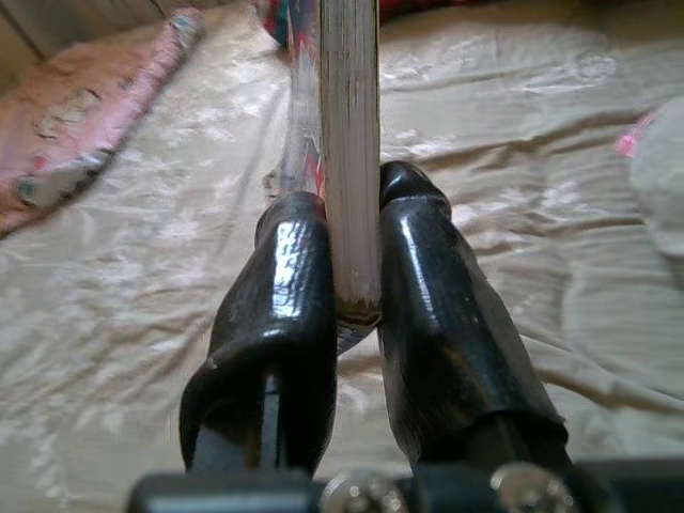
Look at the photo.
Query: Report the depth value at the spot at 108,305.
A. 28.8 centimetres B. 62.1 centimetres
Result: B. 62.1 centimetres
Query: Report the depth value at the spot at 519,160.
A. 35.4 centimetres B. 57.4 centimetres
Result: B. 57.4 centimetres
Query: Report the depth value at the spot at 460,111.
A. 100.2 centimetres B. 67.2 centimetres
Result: B. 67.2 centimetres
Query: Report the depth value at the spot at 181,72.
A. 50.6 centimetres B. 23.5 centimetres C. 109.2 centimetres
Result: C. 109.2 centimetres
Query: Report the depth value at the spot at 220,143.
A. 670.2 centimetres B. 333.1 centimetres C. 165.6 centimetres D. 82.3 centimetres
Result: D. 82.3 centimetres
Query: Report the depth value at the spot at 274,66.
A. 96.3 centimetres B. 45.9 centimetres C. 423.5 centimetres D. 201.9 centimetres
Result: A. 96.3 centimetres
